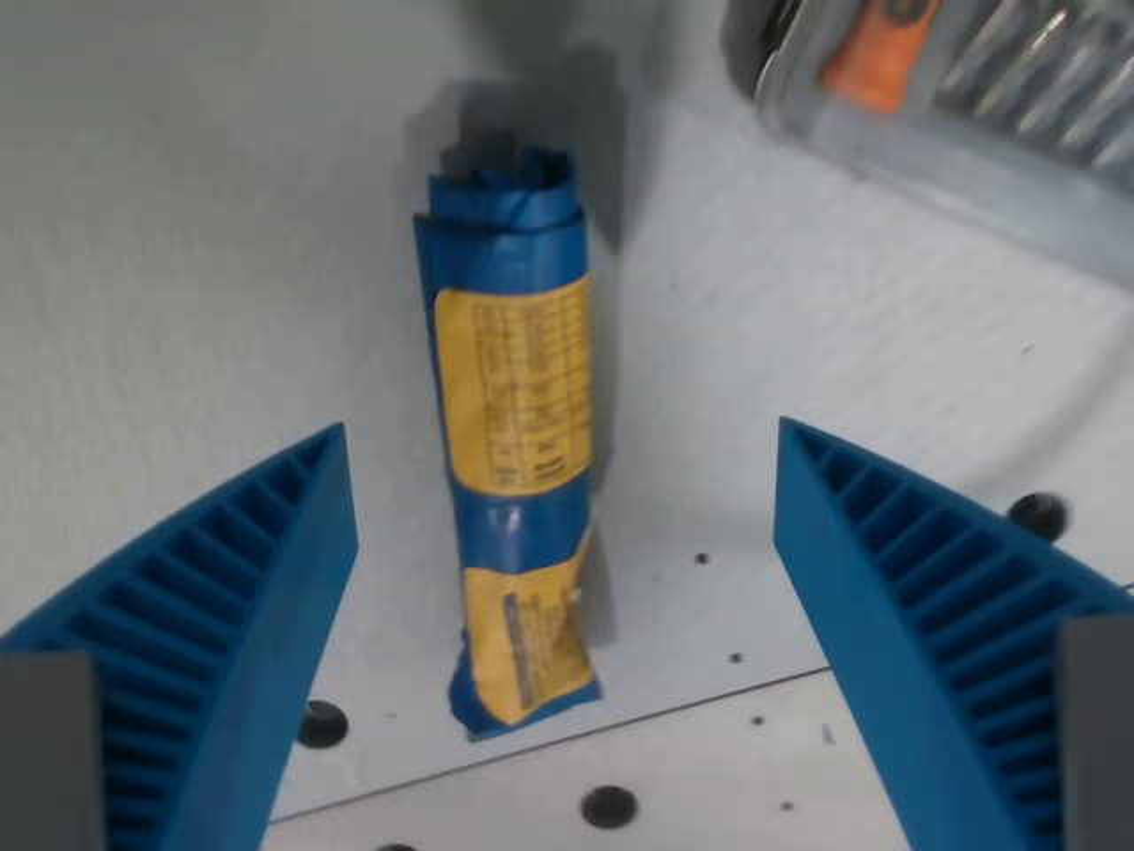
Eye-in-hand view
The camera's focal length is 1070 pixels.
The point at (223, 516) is 14.1 centimetres above the tabletop.
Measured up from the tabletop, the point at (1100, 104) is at 1.5 centimetres.
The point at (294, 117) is 0.0 centimetres above the tabletop.
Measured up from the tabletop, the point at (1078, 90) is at 1.5 centimetres.
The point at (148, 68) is 0.0 centimetres above the tabletop.
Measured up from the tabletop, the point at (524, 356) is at 3.4 centimetres.
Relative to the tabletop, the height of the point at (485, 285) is 3.2 centimetres.
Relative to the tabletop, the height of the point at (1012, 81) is 1.6 centimetres.
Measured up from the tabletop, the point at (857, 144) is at 1.8 centimetres.
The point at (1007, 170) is 1.5 centimetres above the tabletop.
